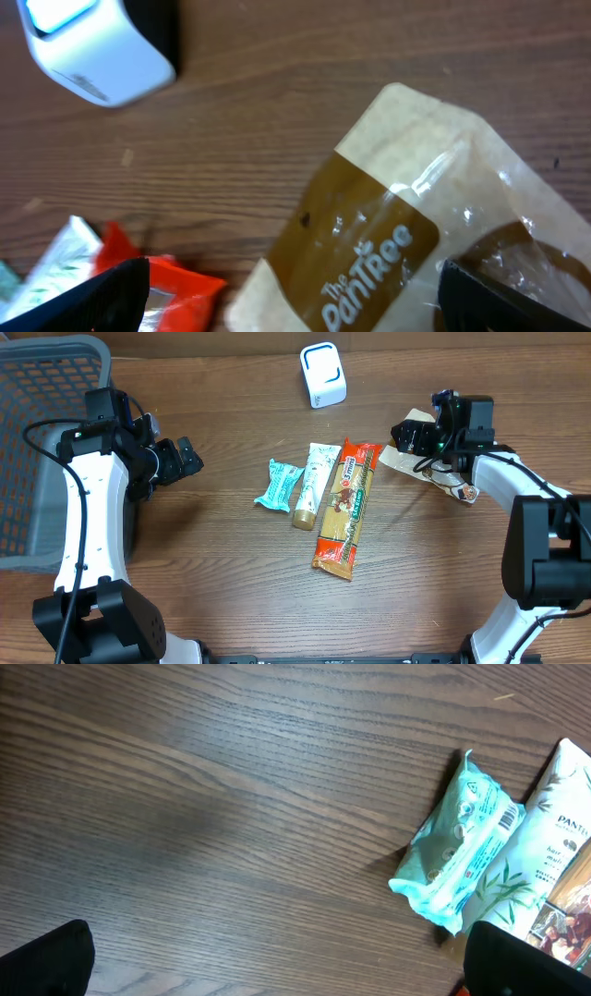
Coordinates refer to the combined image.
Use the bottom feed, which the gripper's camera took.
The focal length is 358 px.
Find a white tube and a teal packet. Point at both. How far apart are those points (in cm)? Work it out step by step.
White tube: pixel (567, 825), depth ≈ 28.1 cm
Teal packet: pixel (464, 853), depth ≈ 26.1 cm
Difference in the image plane ≈ 9.6 cm
Depth difference = 28.1 − 26.1 = 2.0 cm
Straight-line distance = √(difference in the image plane² + depth difference²) = √(9.6² + 2.0²) = 9.8 cm
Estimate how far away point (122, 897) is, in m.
0.25
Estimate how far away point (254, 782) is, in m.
0.25
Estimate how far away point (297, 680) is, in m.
0.24
